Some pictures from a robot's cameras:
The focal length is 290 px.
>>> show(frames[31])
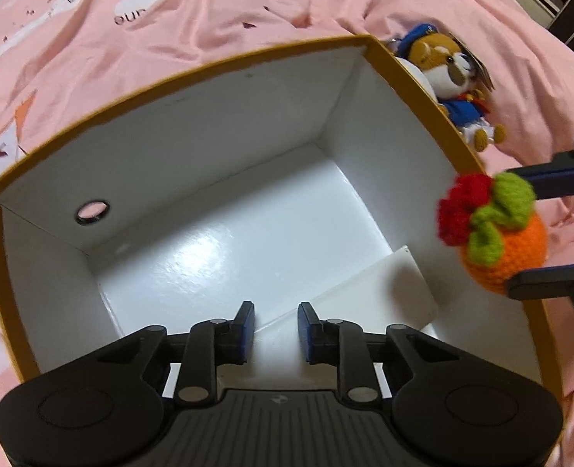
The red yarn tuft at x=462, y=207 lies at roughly 3.7 in from the camera.
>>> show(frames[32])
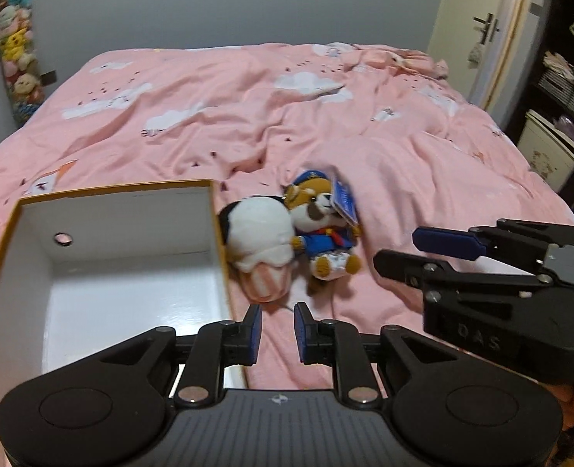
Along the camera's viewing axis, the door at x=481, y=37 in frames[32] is 50.6 in out.
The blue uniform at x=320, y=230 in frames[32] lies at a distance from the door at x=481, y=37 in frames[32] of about 83.2 in.
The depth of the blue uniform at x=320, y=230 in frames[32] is 12.4 in.
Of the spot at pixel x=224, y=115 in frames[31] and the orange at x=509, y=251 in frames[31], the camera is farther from the spot at pixel x=224, y=115 in frames[31].
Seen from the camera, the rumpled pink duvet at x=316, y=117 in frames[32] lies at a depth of 22.7 in.
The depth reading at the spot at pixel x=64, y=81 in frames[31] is 7.9 in.
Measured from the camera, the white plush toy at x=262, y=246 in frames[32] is 11.6 in away.
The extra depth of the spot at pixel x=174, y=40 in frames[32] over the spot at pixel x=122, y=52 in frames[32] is 25.4 in.
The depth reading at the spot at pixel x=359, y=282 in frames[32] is 12.8 in.
